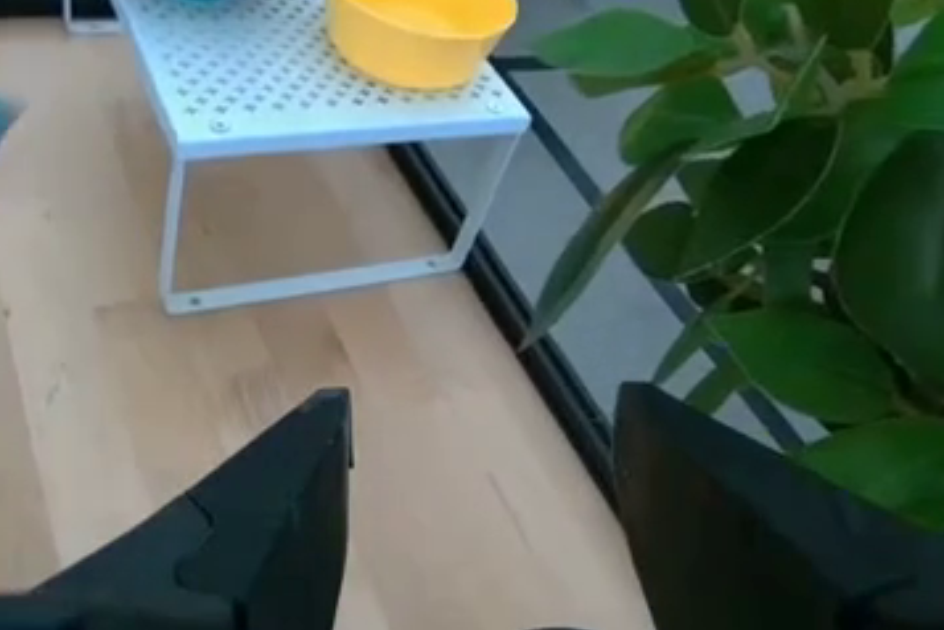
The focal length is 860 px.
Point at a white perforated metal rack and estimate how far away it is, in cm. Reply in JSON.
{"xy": [257, 91], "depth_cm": 46.9}
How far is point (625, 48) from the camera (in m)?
0.16
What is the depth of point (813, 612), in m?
0.06
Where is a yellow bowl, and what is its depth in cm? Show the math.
Position in the image: (421, 1)
Opposite edges: (329, 10), (516, 10)
Span in the image = 516 - 329 = 187 px
Physical span ≈ 11.5 cm
Distance from the camera = focal length · physical span / span in the image = 860 · 11.5 / 187 = 52.9 cm
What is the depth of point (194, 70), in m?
0.47
